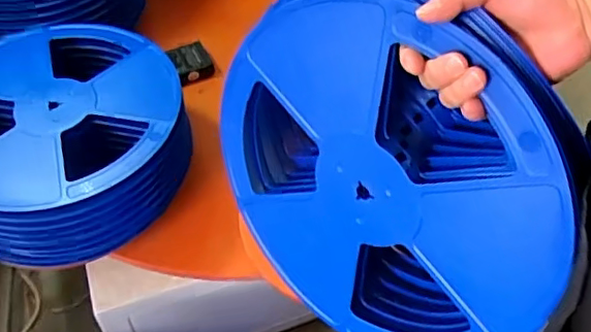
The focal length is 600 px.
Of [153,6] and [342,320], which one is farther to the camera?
[153,6]

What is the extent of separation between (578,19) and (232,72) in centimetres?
29.2

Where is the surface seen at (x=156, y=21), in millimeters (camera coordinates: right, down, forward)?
(-283, -295, 1203)

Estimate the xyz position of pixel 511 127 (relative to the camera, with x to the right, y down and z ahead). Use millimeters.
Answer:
(141, -25, 387)

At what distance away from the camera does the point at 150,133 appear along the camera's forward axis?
2.487 feet

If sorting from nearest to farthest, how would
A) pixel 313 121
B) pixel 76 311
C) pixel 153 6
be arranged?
1. pixel 313 121
2. pixel 153 6
3. pixel 76 311

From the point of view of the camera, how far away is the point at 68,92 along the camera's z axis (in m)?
0.795

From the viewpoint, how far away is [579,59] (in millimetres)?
386

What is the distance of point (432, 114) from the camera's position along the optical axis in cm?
50.2

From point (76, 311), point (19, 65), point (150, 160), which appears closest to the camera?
point (150, 160)

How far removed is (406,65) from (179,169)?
18.28 inches

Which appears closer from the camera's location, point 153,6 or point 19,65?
point 19,65

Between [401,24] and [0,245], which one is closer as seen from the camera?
[401,24]

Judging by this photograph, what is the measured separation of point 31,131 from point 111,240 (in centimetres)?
17.0

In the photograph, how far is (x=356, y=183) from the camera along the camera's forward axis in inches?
19.48

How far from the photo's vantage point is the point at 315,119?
49.8 cm

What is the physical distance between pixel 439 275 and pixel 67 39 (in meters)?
0.655

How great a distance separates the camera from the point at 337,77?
472mm

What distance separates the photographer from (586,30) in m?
0.377

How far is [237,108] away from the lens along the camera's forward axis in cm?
55.7

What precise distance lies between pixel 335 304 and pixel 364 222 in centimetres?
10.6

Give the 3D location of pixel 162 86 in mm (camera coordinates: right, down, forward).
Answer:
(-182, -110, 815)

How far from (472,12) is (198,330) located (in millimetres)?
813
